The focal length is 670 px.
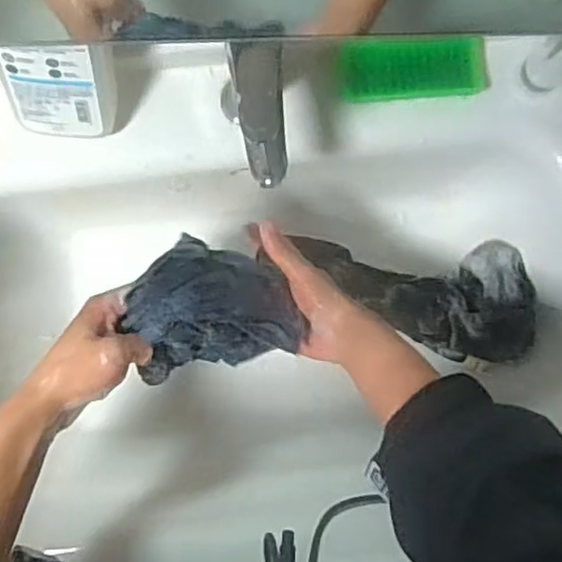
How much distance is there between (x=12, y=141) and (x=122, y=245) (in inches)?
6.48

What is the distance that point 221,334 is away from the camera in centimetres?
52.3

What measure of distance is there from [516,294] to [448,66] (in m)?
0.229

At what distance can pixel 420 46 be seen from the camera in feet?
1.976

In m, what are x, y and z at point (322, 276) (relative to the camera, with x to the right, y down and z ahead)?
(0.031, -0.006, 0.552)

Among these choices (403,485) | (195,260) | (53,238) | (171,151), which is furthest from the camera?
(53,238)

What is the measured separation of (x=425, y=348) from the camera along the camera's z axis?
72.5cm

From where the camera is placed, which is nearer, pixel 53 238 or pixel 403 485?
pixel 403 485

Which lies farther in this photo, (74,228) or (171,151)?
(74,228)

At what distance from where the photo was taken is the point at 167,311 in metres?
0.485

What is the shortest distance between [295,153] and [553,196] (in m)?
0.250

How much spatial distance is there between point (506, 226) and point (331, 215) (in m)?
0.182

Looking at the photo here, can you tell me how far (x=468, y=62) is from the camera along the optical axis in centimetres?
61.3

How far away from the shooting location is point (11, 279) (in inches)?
26.20

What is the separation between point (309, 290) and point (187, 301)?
0.361 feet

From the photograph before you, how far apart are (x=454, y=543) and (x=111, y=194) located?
1.633 feet

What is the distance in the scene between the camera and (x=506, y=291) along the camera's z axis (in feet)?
2.213

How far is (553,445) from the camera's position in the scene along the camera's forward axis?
1.290ft

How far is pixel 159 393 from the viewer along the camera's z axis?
716 mm

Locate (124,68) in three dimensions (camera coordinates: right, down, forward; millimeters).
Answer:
(-138, -186, 565)

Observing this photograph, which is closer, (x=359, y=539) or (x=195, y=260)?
(x=195, y=260)

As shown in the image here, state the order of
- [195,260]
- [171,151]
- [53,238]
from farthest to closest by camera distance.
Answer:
1. [53,238]
2. [171,151]
3. [195,260]

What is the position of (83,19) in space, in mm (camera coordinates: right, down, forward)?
(-155, -205, 502)
